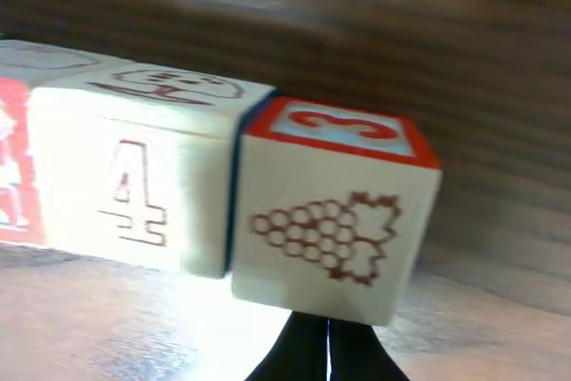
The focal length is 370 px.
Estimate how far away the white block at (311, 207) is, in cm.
5.9
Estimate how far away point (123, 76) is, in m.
0.063
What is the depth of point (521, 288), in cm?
9.1
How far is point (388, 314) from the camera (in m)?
0.065
